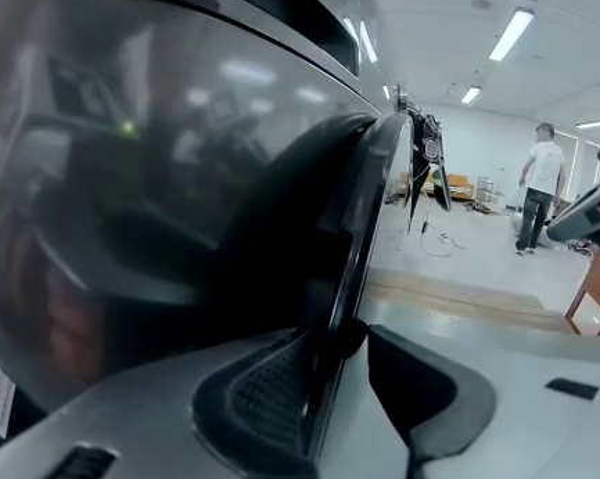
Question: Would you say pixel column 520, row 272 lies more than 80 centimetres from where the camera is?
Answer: yes

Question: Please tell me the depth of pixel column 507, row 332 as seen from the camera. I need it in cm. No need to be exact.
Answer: 62 centimetres

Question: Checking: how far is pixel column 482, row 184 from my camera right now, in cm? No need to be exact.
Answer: 405 centimetres

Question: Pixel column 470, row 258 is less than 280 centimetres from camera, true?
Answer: yes

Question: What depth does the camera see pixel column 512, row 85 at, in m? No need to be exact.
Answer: 2.07 metres

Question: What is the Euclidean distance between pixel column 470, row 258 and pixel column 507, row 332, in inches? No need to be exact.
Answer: 58 inches

